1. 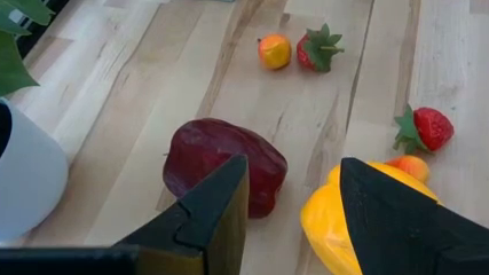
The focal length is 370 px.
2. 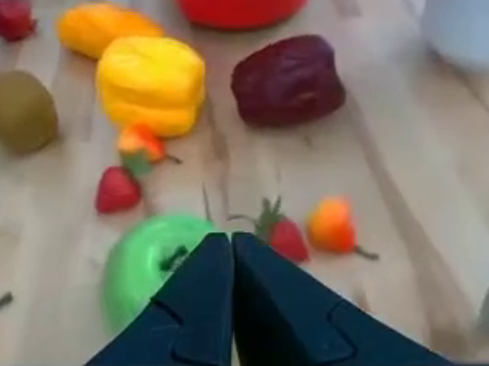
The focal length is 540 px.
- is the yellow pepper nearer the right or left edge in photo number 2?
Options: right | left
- left
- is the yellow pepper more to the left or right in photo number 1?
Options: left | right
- right
